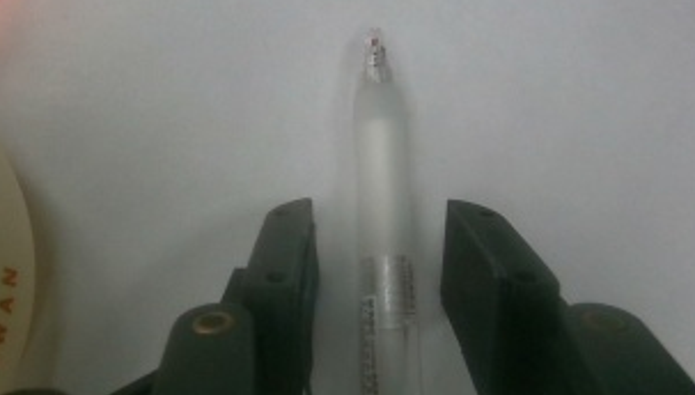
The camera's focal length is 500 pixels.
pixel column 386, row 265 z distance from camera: 10 centimeters
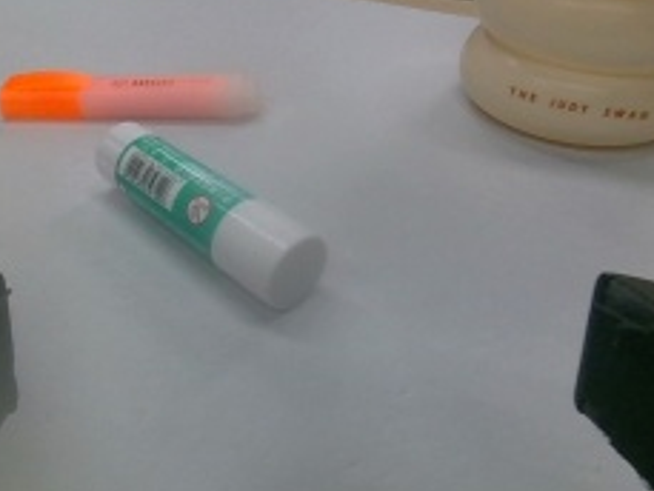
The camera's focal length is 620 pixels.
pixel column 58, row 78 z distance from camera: 27 centimeters
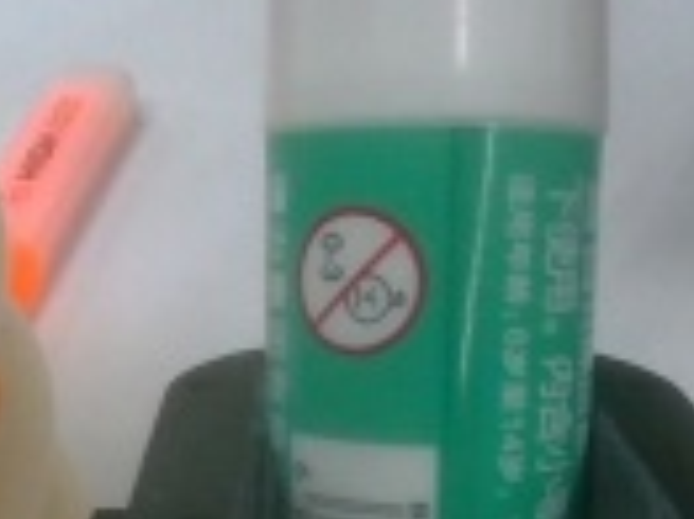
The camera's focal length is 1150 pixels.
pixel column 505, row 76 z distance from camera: 7 centimeters
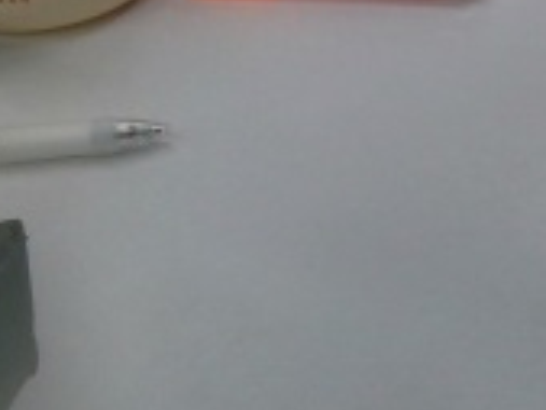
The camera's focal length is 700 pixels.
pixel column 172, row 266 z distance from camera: 18 centimeters
